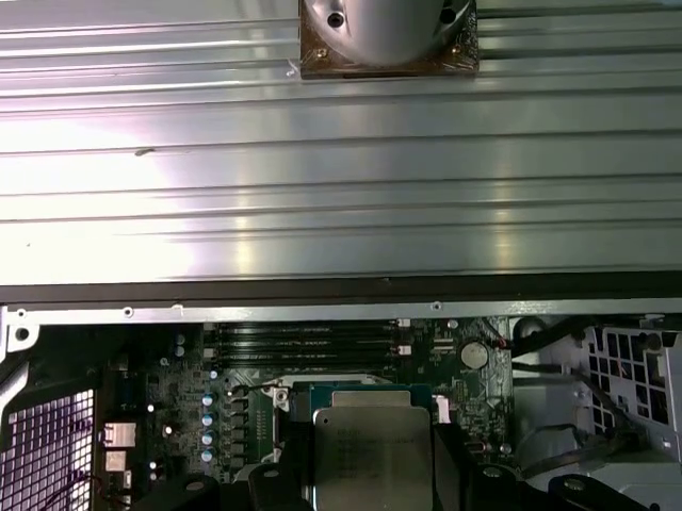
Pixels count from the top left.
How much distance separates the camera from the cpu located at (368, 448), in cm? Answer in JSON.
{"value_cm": 14.8}
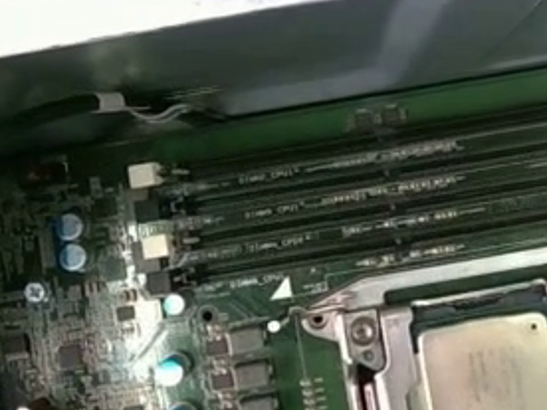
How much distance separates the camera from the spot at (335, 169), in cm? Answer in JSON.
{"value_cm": 23.4}
